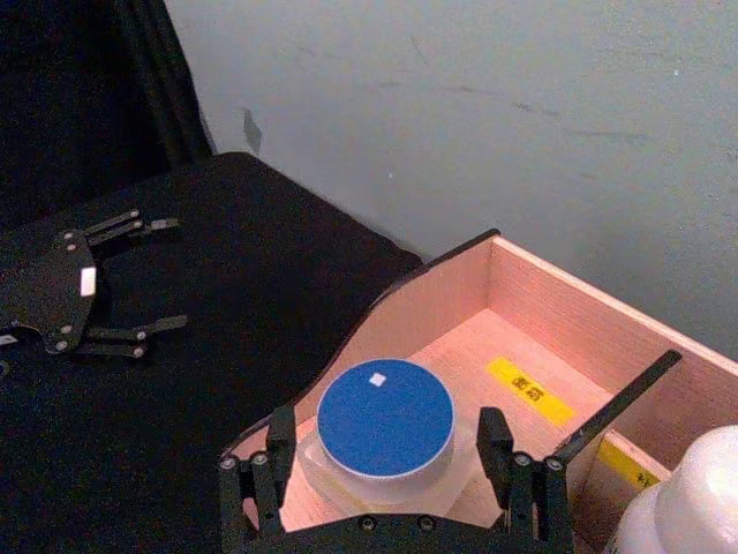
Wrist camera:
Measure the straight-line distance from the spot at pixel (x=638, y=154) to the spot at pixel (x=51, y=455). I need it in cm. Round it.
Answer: Roughly 45 cm.
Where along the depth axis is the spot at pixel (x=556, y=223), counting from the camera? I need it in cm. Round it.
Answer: Roughly 32 cm.
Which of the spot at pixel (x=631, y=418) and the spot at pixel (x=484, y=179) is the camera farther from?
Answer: The spot at pixel (x=484, y=179).
